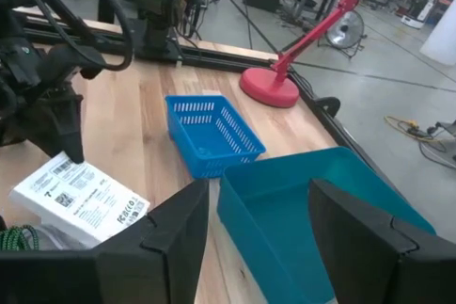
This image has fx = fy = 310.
Which way, and how far, should the hand shift sideways to be centered on the basket @ [217, 142]?
Options: right 3.4cm | left 3.4cm
=> left 3.4cm
Give me the fingertip distance to the teal bin @ [263, 199].
Options: 25.5cm | 35.9cm | 50.3cm | 70.7cm
=> 35.9cm
With 18cm more along my pointing direction, would I still be short of the basket @ [217, 142]?
Options: Yes | No
=> Yes
